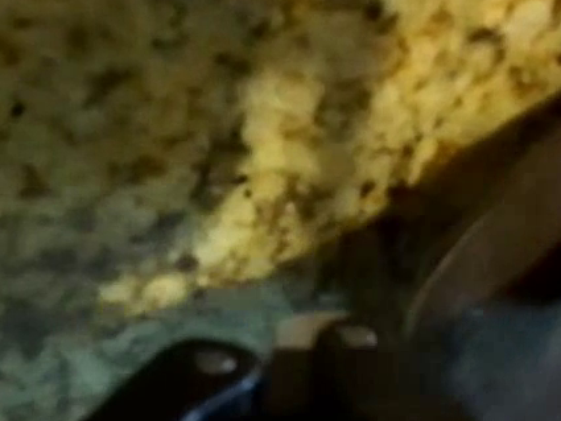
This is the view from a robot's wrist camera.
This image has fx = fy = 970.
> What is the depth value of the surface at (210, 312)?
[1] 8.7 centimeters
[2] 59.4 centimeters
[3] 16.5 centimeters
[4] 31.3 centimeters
3
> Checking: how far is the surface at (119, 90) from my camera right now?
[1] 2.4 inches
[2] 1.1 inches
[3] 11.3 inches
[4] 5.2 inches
4
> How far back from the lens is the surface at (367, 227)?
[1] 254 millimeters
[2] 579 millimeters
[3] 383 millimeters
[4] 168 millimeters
4
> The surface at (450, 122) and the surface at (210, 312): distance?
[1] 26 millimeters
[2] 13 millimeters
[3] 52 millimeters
3
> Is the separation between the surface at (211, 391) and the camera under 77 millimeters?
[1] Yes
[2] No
2
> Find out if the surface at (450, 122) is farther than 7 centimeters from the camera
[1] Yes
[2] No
1
